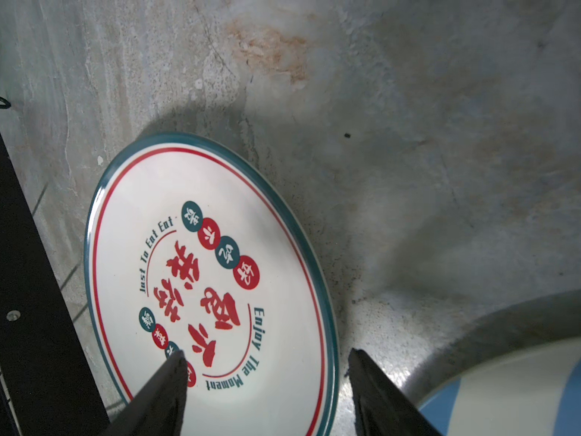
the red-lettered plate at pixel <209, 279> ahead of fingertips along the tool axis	5.9cm.
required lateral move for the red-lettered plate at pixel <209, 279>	Left.
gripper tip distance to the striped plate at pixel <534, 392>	9.2cm.
